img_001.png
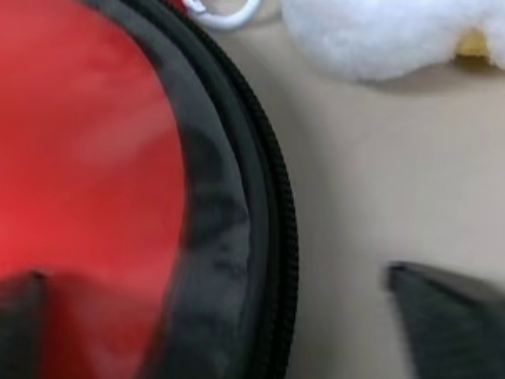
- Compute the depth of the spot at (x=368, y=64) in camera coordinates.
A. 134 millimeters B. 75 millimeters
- A
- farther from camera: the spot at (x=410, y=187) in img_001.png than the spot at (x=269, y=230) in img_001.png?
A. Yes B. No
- A
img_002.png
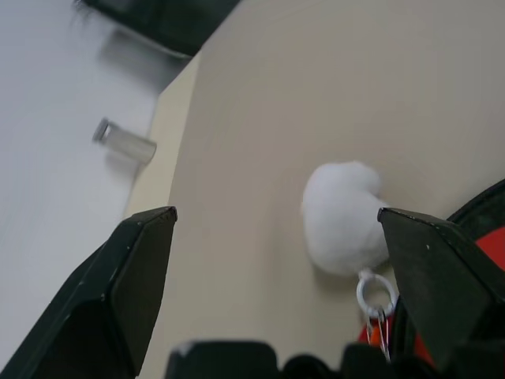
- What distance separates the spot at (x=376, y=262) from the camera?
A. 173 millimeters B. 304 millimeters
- A
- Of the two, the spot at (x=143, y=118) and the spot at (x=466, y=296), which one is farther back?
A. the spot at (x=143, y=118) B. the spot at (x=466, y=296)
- A
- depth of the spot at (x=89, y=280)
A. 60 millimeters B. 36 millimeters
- A
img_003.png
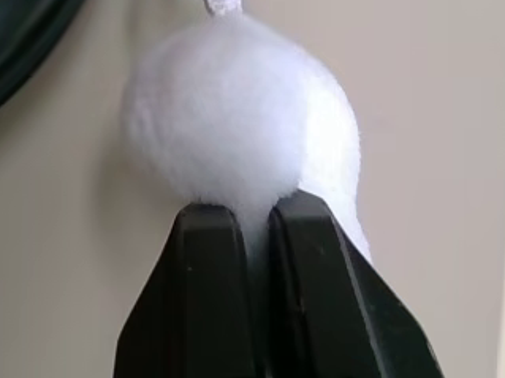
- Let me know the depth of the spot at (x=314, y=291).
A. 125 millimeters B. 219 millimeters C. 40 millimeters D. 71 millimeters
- D
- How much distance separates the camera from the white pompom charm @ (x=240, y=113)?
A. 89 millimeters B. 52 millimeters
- A
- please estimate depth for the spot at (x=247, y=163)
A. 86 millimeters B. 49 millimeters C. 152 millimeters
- A
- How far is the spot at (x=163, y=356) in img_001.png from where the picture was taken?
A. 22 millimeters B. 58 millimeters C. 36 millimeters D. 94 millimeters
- D
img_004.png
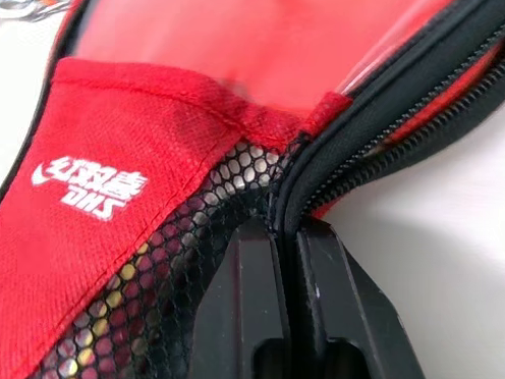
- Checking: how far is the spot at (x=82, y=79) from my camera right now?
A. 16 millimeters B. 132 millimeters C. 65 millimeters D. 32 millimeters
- B
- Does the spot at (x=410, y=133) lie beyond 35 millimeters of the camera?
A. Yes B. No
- A
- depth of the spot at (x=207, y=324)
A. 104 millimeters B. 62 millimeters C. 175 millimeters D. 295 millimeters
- B
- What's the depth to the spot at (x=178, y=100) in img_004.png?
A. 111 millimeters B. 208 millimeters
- A
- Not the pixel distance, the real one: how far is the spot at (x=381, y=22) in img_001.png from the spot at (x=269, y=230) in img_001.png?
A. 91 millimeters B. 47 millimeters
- B
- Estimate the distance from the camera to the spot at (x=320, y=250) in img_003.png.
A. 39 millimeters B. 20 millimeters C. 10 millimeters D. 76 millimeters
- D
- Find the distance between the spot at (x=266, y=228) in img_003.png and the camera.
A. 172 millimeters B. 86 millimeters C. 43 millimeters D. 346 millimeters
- B
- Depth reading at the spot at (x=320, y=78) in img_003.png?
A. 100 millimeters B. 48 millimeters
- A
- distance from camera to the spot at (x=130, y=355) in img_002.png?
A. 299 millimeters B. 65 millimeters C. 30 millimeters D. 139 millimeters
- B
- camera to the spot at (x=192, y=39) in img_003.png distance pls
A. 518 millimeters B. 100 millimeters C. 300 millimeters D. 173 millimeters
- B
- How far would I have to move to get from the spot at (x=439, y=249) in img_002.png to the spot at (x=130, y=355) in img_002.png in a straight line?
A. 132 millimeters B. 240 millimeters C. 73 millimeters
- C
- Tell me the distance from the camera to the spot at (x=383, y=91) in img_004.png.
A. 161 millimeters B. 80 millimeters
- B
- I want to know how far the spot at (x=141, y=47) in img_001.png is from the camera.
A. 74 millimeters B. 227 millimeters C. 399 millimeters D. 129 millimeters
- D
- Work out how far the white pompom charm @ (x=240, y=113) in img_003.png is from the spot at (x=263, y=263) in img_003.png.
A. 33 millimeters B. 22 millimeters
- B
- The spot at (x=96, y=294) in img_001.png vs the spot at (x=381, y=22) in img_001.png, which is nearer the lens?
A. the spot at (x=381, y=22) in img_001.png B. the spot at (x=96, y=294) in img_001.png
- B
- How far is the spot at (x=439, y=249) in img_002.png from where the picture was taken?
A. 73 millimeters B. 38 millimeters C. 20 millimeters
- A
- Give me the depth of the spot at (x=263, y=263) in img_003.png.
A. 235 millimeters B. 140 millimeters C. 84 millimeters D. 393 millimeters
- C
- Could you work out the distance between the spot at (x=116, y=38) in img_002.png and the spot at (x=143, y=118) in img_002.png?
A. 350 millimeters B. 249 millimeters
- B
